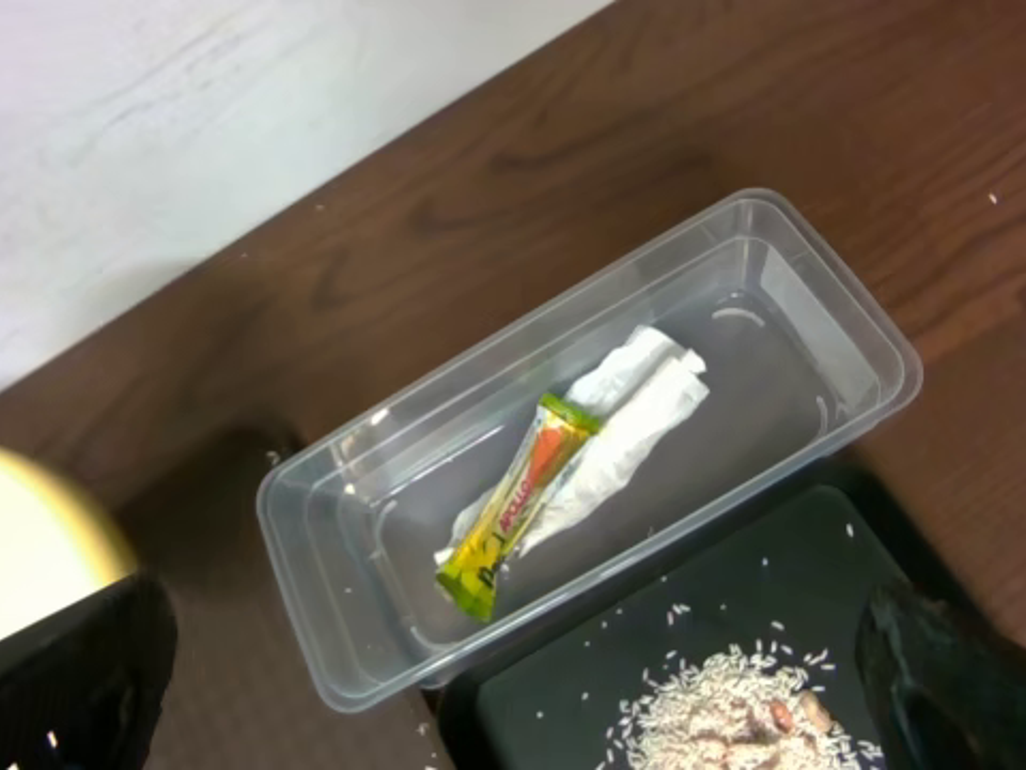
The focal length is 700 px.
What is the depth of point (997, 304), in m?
0.40
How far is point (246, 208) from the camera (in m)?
0.55
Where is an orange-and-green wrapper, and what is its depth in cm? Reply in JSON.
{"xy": [563, 428], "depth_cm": 42.3}
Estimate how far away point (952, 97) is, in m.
0.45
